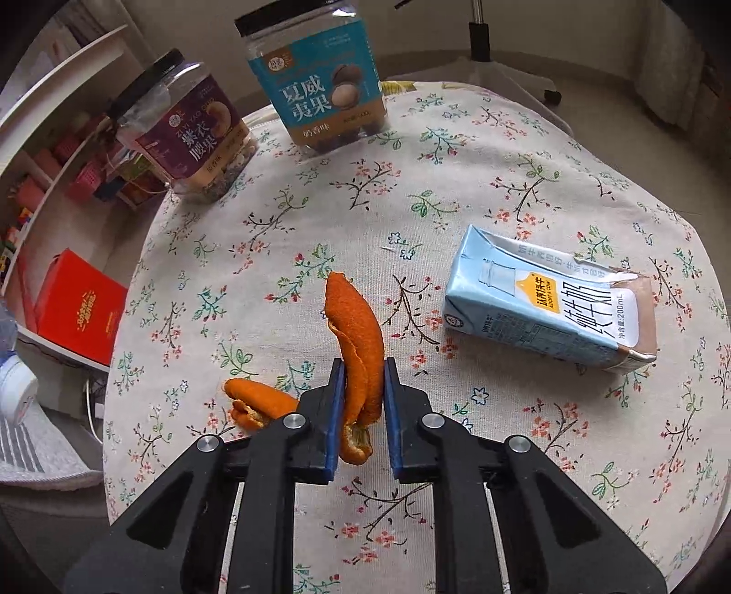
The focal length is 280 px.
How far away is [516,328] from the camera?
0.380ft

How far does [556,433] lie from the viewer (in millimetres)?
110

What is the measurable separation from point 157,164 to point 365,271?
0.245 meters

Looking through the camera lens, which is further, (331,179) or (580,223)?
(331,179)

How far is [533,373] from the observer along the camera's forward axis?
5.01 inches

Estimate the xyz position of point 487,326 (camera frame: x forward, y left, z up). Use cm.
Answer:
(12.4, -5.7, -1.3)

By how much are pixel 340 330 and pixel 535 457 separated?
0.282 ft

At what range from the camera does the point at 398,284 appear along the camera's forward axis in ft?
0.548

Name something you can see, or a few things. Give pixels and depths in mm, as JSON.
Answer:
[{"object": "tablecloth", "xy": [457, 183], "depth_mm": 185}]

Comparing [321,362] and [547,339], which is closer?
[547,339]

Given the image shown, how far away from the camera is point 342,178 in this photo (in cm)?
21.1

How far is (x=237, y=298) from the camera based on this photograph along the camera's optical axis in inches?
7.53

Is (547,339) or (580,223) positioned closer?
(547,339)

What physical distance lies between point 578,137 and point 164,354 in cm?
95.8

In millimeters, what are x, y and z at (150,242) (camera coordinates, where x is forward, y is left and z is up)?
(266, 263, 69)

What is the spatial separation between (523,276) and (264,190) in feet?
0.721

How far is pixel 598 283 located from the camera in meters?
0.112

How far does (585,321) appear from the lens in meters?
0.102
